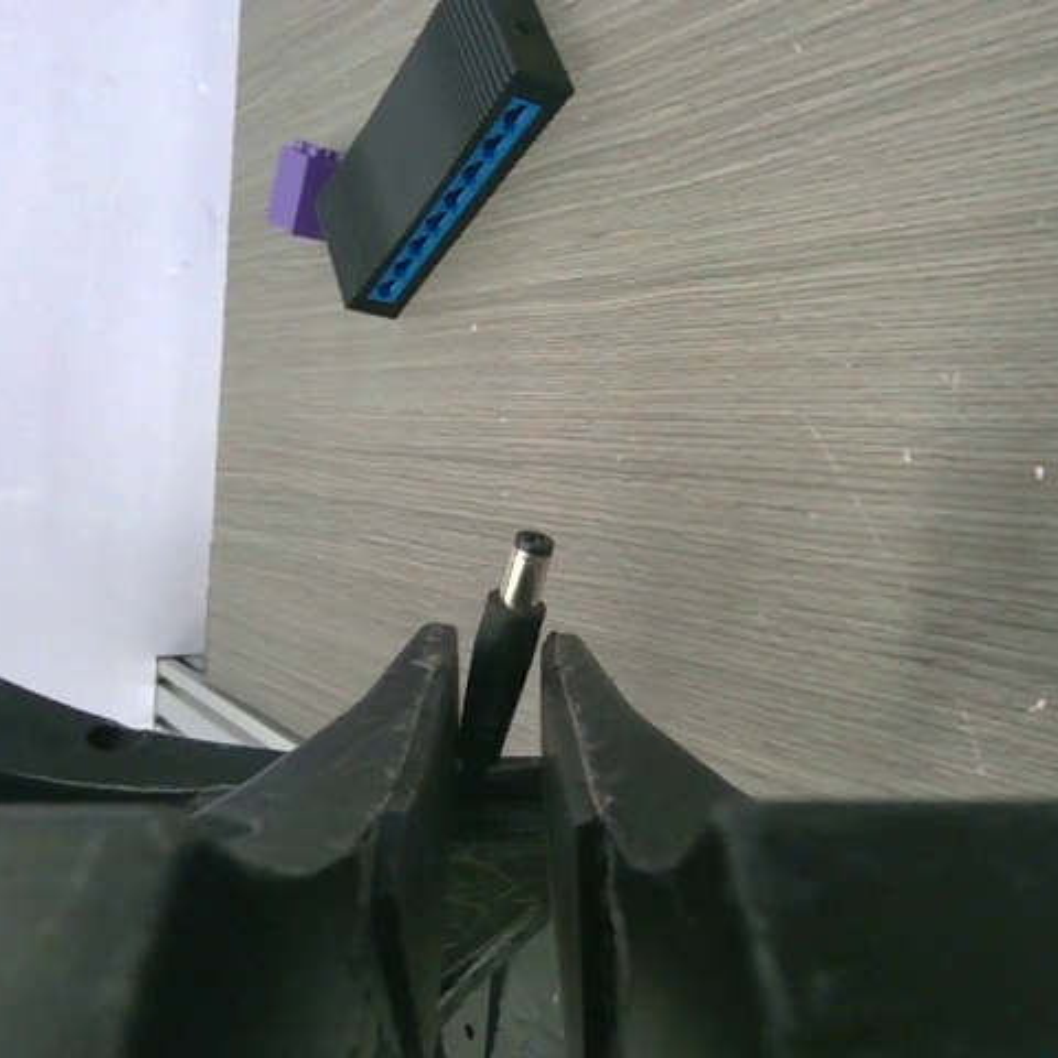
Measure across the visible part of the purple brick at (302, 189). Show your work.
Actual size ≈ 4.2 cm
Edge pixels: (294, 232), (311, 143)
Size in pixels = √((311 - 294)² + (232 - 143)²) = 91 px
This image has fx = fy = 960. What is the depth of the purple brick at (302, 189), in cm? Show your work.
Distance from the camera = focal length × actual size / size in pixels = 960 × 4.2 / 91 = 44.3 cm
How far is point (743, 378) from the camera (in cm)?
29.6
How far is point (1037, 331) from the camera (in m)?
0.23
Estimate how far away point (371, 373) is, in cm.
46.5
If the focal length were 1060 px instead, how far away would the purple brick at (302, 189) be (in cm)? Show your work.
Distance from the camera = focal length × actual size / size in pixels = 1060 × 4.2 / 91 = 48.9 cm
